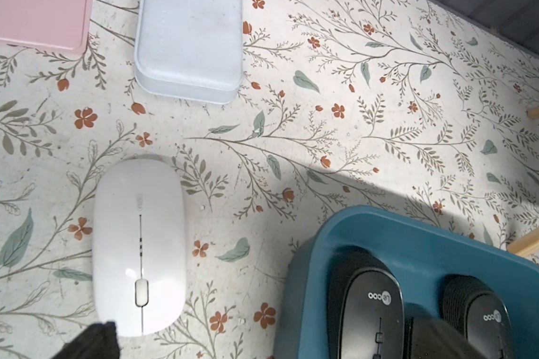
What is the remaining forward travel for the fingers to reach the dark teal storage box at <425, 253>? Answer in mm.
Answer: I'd say 148 mm.
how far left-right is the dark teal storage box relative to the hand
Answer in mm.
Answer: Estimate: 140 mm right.
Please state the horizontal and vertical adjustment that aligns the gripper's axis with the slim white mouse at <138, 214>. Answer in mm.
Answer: In the gripper's own frame, pointing the fingers straight at the slim white mouse at <138, 214> calls for a shift of 80 mm left and 36 mm down.
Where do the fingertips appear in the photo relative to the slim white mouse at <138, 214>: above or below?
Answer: In the photo, the fingertips are below the slim white mouse at <138, 214>.
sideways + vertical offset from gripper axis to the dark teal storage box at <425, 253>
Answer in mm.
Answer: It's 140 mm right and 105 mm down in the gripper's frame.
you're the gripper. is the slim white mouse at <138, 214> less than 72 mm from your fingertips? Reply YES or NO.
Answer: NO
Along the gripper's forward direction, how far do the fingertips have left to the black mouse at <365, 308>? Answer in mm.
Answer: Estimated 102 mm.
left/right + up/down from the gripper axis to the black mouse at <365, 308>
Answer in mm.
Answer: In the end effector's frame, pointing the fingers straight at the black mouse at <365, 308> calls for a shift of 77 mm right and 114 mm down.
